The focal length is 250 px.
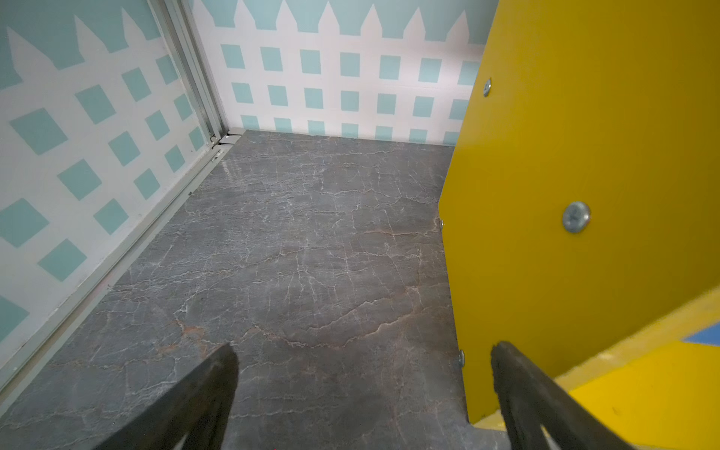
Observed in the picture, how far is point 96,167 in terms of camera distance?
0.910ft

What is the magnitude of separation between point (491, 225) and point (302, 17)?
0.362 meters

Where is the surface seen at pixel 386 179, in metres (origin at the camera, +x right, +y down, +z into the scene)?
(0.031, -0.048, 0.333)

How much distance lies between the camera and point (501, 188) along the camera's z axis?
0.146m

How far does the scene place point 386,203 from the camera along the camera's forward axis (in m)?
0.300

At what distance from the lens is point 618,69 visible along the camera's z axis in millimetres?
79

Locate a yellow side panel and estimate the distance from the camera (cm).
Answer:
(584, 135), 9.0 cm

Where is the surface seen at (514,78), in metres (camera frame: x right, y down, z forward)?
(0.086, -0.074, 0.143)

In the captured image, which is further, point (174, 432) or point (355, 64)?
point (355, 64)

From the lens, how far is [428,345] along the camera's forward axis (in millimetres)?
191

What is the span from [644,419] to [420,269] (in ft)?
0.538

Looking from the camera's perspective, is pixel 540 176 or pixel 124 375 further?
pixel 124 375

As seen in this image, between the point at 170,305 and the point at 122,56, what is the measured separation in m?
0.288

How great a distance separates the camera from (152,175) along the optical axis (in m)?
0.346

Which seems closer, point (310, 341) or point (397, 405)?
point (397, 405)

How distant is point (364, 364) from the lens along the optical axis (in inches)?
7.11

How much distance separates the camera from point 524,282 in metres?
0.116

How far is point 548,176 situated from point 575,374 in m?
0.070
